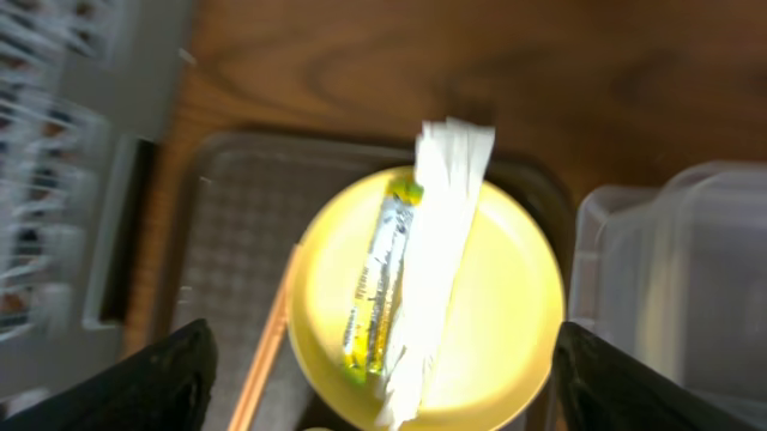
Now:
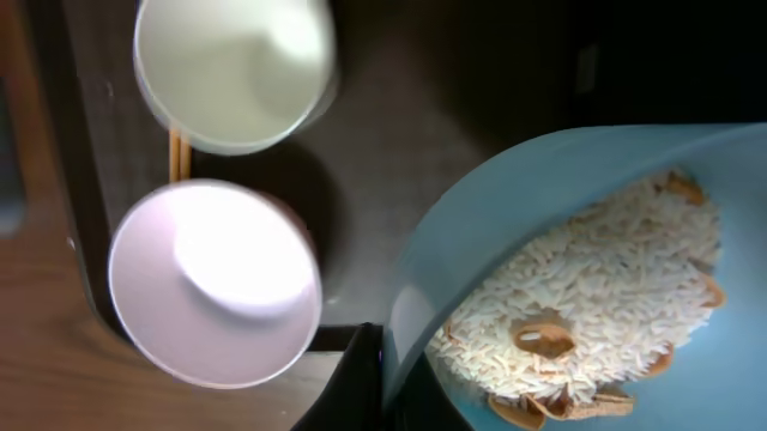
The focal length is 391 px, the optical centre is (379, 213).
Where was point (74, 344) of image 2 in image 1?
out of view
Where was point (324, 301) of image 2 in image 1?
out of view
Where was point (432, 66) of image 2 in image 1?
out of view
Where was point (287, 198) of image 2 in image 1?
out of view
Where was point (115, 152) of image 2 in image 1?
out of view
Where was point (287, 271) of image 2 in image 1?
out of view
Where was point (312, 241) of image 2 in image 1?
out of view
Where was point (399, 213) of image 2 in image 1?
out of view
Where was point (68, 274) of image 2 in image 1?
out of view
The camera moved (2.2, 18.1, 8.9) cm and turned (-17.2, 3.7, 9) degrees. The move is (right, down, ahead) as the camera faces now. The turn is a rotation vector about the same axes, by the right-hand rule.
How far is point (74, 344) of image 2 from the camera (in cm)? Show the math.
Match in image 1: out of view, so can't triangulate
Estimated depth ≈ 28.3 cm
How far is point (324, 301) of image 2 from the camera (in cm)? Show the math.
Match in image 1: out of view, so can't triangulate
Estimated depth ≈ 26.0 cm
